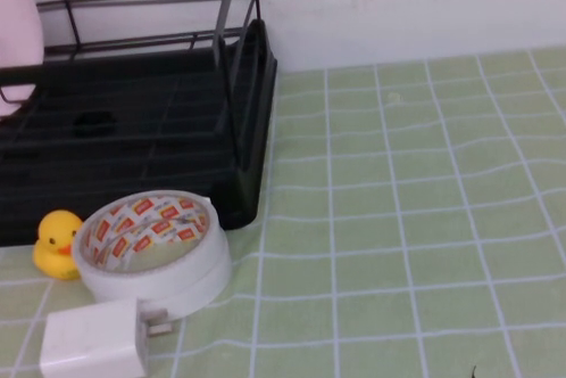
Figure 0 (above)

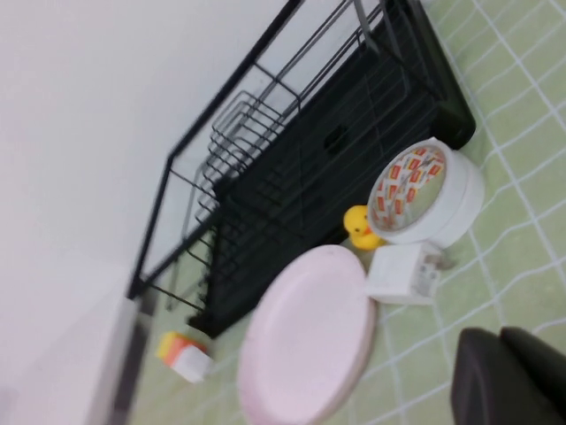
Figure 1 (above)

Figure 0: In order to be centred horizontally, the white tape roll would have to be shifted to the right.
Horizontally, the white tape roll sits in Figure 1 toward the right.
